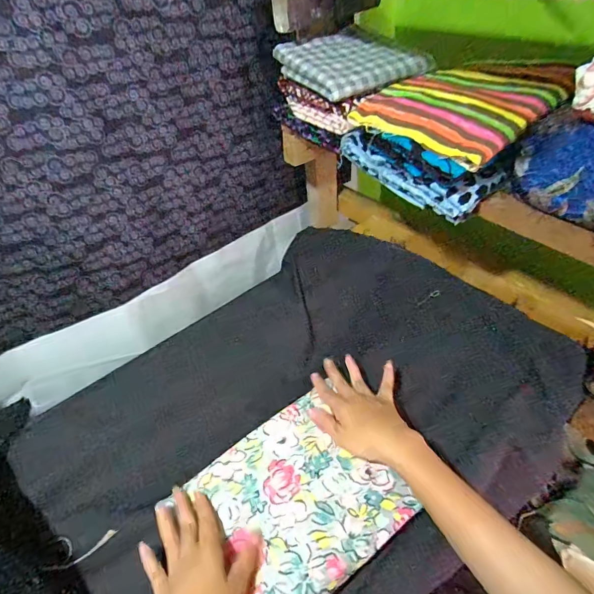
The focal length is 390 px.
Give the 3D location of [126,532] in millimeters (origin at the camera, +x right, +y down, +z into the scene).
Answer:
(-205, 280, 463)

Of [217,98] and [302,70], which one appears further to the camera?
[217,98]

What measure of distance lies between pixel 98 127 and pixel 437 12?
684 millimetres

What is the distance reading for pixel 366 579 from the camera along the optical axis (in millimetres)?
427

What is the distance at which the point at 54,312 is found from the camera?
677mm

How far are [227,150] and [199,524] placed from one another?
0.611 metres

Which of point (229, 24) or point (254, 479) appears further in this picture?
point (229, 24)

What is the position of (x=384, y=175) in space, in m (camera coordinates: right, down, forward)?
(0.115, -0.161, 0.512)

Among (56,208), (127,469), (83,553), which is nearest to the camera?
(83,553)

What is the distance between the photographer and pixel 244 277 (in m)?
0.925

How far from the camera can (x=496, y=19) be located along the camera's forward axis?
0.684m

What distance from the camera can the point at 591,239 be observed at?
415 mm

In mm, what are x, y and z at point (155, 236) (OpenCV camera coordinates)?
(-266, -115, 713)

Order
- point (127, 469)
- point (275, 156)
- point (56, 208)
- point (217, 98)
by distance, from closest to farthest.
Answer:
point (127, 469)
point (56, 208)
point (217, 98)
point (275, 156)

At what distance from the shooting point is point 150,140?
0.624m

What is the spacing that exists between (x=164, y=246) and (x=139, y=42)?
333 millimetres

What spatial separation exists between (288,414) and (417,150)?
36.2cm

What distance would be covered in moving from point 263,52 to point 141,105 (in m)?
0.237

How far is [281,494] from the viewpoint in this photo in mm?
434

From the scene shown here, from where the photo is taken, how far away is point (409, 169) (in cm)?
48.1

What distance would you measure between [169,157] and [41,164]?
0.195 meters

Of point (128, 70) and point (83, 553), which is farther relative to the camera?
point (128, 70)

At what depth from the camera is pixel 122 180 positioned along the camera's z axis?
0.620 m
